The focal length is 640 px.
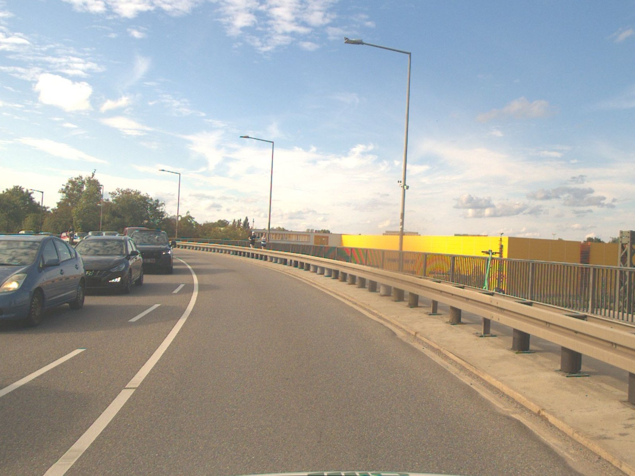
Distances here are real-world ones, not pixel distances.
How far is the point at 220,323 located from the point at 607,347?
283 inches

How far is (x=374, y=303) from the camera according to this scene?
14.2 metres

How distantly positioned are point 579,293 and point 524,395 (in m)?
6.70

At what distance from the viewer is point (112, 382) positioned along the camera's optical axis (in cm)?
666

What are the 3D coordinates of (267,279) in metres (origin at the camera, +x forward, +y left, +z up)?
(22.99, 1.80, -1.40)

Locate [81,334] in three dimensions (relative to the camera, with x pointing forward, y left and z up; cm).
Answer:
(1004, 367, -144)

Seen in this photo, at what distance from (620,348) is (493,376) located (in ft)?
5.56

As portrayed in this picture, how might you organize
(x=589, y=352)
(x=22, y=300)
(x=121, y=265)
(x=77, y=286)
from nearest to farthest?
(x=589, y=352) < (x=22, y=300) < (x=77, y=286) < (x=121, y=265)

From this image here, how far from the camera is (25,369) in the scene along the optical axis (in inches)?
287

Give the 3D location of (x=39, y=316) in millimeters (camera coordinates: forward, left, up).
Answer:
(10932, 4724, -1266)

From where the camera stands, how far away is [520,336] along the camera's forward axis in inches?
314

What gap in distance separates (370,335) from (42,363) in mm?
4708

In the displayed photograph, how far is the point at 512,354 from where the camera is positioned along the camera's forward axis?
7.83 metres

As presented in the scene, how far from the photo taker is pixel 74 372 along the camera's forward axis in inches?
282

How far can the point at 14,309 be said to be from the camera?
402 inches

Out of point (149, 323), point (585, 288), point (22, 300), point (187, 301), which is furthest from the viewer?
point (187, 301)

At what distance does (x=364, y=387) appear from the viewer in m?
6.60

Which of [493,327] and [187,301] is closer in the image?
[493,327]

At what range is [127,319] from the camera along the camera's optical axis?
1175 centimetres

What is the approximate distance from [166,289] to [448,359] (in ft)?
39.5

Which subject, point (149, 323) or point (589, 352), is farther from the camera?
point (149, 323)

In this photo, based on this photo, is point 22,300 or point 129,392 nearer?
point 129,392

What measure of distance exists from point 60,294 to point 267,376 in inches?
252
